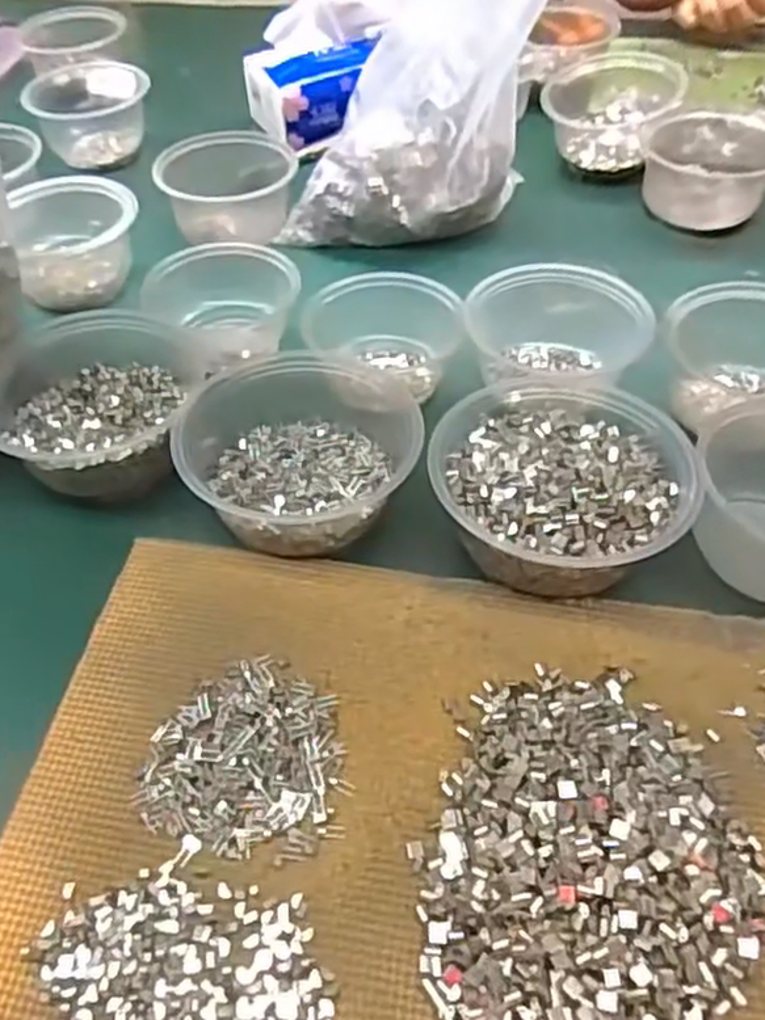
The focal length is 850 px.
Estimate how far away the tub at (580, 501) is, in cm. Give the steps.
Edges: (429, 482), (702, 482)
True size ≈ 15.1 cm
Apparent size = 702 - 429 = 273 px
Depth = focal length · true size / apparent size = 850 · 15.1 / 273 = 47.0 cm
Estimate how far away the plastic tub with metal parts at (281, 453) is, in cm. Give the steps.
Edges: (170, 447), (424, 447)
True size ≈ 14.9 cm
Apparent size = 424 - 170 = 254 px
Depth = focal length · true size / apparent size = 850 · 14.9 / 254 = 49.9 cm
